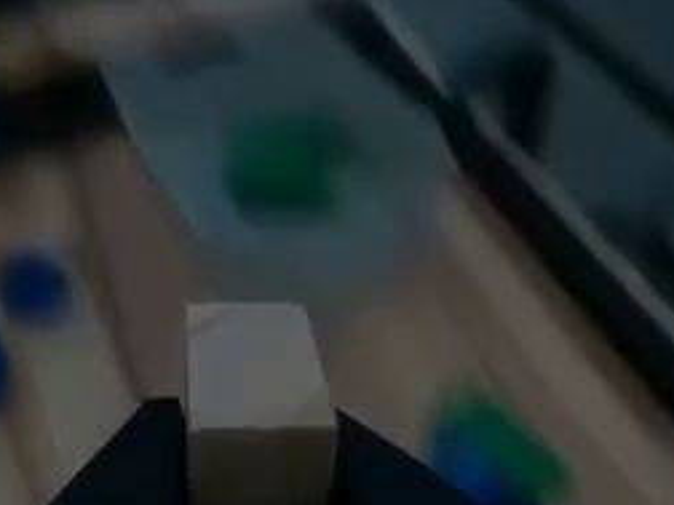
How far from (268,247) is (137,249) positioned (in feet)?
0.267

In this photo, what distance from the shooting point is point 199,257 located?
52.6 cm

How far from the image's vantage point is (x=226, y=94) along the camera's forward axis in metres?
0.601

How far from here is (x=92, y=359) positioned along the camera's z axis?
0.471m

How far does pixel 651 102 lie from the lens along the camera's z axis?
6.729ft

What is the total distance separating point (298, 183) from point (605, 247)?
0.175m

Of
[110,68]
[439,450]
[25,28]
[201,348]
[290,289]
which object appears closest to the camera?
[201,348]

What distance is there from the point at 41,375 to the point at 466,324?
0.237 m

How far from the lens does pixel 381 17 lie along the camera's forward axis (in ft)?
2.192

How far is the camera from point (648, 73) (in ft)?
7.028

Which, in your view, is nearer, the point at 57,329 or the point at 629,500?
the point at 629,500

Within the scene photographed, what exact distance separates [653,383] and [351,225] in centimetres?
18.5

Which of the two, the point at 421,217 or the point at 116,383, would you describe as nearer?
the point at 116,383

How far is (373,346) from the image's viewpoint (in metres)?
0.488

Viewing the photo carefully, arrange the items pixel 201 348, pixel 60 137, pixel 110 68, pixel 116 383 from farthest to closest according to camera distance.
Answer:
pixel 60 137, pixel 110 68, pixel 116 383, pixel 201 348

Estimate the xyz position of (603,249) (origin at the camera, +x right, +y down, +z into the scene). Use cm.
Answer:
(14.2, -0.1, 51.8)

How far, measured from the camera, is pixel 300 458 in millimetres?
84

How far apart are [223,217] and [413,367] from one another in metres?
0.154

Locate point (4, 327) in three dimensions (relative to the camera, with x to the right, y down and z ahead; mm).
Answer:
(-195, 44, 484)

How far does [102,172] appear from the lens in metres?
0.578

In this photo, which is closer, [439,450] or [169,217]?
[439,450]

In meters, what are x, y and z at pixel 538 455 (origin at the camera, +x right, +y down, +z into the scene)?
(0.090, 0.094, 0.421)

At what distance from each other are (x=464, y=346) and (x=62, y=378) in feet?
0.720
